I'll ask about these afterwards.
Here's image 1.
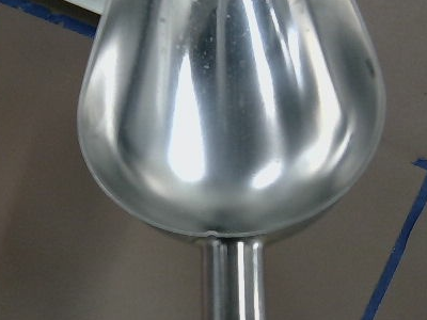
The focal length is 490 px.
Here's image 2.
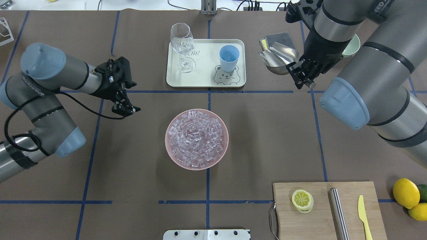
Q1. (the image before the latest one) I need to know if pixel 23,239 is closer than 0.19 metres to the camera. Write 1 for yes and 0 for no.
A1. 0

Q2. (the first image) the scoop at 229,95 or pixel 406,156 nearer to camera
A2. The scoop at 229,95

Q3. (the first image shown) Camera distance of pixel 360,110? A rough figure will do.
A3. 0.15 metres

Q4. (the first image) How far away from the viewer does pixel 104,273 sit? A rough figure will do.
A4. 0.42 metres

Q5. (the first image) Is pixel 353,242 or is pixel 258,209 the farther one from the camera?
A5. Pixel 353,242

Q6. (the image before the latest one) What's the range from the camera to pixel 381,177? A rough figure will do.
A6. 0.42 metres

